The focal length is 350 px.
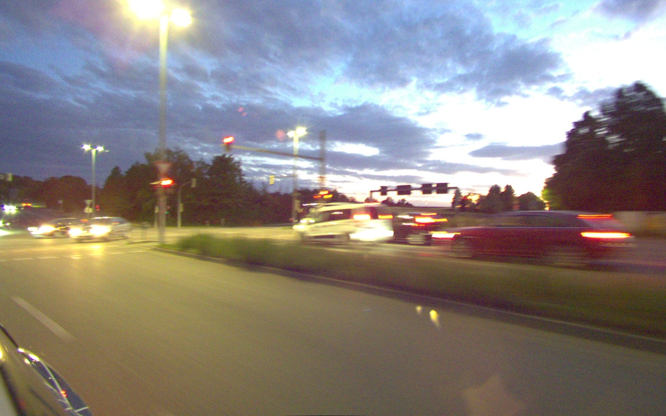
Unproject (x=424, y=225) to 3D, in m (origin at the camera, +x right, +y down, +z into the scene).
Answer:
(4.26, 0.80, 15.20)

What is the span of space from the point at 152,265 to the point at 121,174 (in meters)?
65.1

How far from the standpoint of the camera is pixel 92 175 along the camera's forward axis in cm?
4495

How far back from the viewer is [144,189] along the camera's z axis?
63.4 metres

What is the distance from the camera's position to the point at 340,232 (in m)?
14.4

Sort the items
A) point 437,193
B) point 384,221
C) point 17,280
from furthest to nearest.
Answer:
point 437,193
point 384,221
point 17,280

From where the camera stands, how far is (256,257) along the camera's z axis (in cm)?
891

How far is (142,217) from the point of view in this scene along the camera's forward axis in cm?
6967

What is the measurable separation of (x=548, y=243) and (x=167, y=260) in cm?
1126

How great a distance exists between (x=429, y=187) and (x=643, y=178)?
47.3 m

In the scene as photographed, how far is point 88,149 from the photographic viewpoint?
44.6 meters

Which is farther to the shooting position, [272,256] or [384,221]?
[384,221]

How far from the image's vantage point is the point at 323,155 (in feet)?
90.4

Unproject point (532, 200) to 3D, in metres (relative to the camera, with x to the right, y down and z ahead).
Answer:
(21.59, -0.70, 36.57)

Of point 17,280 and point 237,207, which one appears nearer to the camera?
point 17,280

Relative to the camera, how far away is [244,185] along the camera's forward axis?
63.5 metres

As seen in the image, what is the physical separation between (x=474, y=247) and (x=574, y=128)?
3325 centimetres

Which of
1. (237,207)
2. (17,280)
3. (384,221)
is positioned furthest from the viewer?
(237,207)

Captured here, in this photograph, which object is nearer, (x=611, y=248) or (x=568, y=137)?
(x=611, y=248)

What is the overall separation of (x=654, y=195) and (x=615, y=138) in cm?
717

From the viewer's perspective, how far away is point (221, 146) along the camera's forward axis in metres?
21.6

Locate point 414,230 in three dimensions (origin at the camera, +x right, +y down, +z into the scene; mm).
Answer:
(3856, 1042, 15446)

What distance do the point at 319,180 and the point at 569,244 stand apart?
20.2 meters
